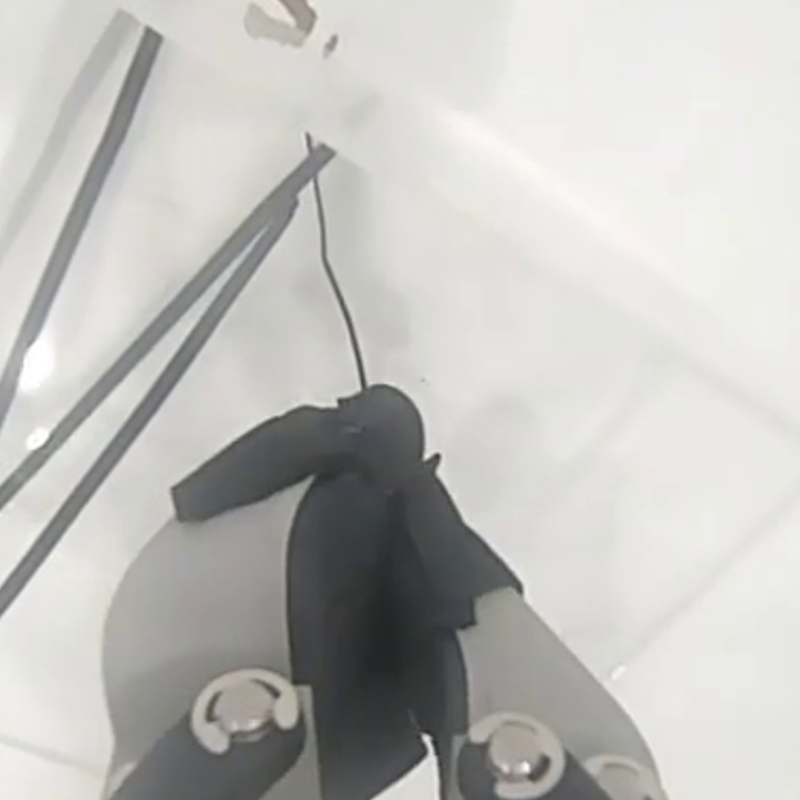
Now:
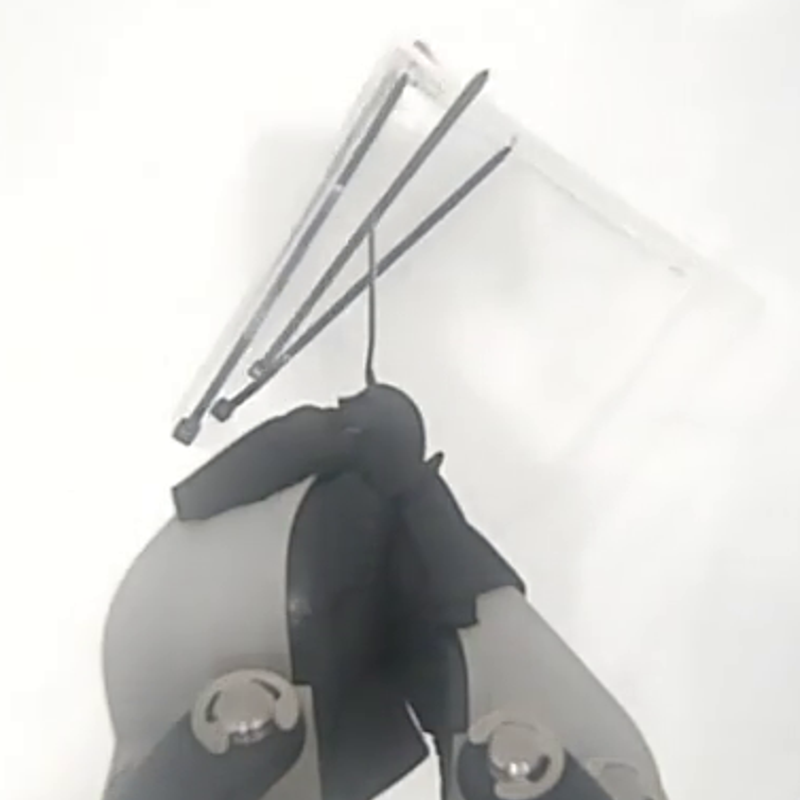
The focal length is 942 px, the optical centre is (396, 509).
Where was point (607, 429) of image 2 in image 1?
[605, 550]
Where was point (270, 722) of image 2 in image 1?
moved
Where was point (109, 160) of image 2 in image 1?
out of view
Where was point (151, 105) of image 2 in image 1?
out of view
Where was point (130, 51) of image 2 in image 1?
out of view
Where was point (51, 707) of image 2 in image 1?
out of view
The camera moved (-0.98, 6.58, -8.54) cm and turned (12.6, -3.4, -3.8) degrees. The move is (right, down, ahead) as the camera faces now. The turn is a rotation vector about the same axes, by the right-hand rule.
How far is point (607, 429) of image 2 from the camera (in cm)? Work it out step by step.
Match in image 1: (605, 550)
Lens distortion: small
Without the rotation = (605, 550) rotated by (-12.6, 3.4, 3.8) degrees = (663, 782)
Shift in y = 782 - 429 = 353 px
Pixels from centre = 782 - 509 = 273 px
Depth = (focal length * move down - pixels from centre * move ahead) / shift = (942 * 6.58 - 273 * (-8.54)) / 353 = (6198.36 - (-2331.42)) / 353 = 8529.78 / 353 = 24.2 cm
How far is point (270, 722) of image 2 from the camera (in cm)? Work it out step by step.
Match in image 1: it moved, so can't triangulate
Estimated depth: about 9.5 cm
